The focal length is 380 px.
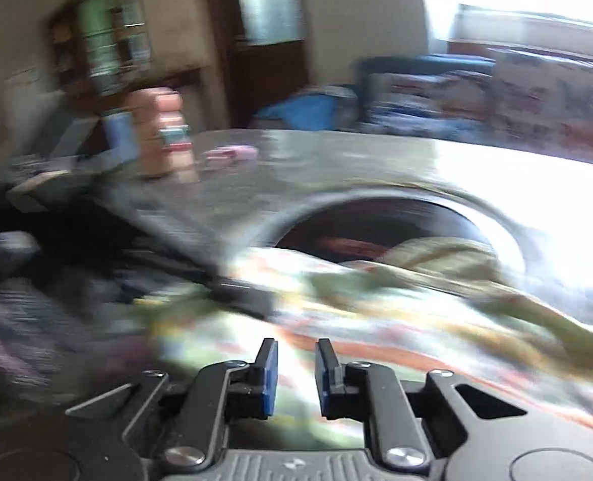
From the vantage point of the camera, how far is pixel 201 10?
2.35 meters

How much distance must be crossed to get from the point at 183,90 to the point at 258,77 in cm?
64.5

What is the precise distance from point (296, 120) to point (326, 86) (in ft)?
1.42

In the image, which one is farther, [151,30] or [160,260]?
[151,30]

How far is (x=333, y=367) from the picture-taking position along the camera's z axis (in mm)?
105

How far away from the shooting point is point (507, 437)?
0.05 meters

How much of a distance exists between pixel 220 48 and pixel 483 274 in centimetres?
285.6

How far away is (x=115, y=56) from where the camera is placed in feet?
10.23

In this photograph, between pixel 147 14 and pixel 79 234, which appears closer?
pixel 79 234

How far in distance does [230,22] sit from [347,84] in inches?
52.66

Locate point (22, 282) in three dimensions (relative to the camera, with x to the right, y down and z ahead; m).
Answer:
(-0.142, 0.020, 0.156)

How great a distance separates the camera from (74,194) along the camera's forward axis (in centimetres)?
16.9

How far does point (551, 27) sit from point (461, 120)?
1176mm

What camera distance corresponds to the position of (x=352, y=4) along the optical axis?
182.1 cm

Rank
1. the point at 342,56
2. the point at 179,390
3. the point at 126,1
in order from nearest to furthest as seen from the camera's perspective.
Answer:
1. the point at 179,390
2. the point at 342,56
3. the point at 126,1

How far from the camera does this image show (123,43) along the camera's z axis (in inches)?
120.28

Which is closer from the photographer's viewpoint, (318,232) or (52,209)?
(52,209)

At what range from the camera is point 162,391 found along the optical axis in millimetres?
78

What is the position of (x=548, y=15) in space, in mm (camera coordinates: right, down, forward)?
(1658, -1510, 1717)

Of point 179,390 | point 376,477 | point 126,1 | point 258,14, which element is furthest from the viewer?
point 126,1

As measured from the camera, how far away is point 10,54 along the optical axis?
129.84 inches

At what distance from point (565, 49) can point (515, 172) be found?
7.157 feet

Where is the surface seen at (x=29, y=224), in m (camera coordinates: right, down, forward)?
(-0.144, -0.010, 0.166)
